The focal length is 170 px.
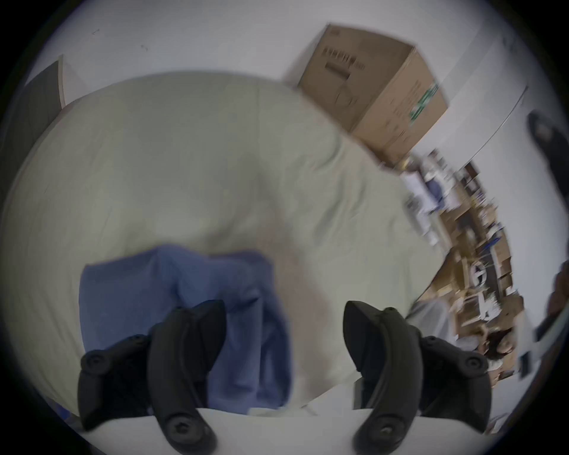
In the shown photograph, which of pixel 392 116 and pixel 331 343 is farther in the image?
pixel 392 116

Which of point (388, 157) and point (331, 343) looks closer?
point (331, 343)

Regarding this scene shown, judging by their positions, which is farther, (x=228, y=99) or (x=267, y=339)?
(x=228, y=99)

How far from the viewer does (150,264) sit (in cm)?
14.5

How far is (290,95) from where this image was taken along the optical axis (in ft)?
2.015

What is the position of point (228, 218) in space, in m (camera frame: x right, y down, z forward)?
(-0.075, -0.013, 0.218)

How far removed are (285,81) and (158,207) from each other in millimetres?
1076

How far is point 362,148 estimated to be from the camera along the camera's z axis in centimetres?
56.9

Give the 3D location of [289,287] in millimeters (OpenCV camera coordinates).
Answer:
(7, 75, 205)

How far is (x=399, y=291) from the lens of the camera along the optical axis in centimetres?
28.3

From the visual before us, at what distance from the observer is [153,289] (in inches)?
5.33

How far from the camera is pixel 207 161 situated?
0.250m

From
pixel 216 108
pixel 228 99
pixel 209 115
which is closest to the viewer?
pixel 209 115

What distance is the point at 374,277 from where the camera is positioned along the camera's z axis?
0.271m

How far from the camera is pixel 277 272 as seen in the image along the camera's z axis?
20.8cm

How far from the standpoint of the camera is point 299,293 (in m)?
0.206

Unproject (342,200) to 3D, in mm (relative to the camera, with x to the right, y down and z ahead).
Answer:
(120, -56, 334)

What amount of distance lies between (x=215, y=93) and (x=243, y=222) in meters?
0.490

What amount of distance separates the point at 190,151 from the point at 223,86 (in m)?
0.441

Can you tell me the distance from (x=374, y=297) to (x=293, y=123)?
1.591 ft

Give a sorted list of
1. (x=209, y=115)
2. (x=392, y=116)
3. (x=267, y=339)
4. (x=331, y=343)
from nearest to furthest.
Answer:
(x=267, y=339), (x=331, y=343), (x=209, y=115), (x=392, y=116)

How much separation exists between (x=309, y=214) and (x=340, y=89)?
2.300 feet

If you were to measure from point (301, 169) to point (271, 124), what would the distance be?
0.176m
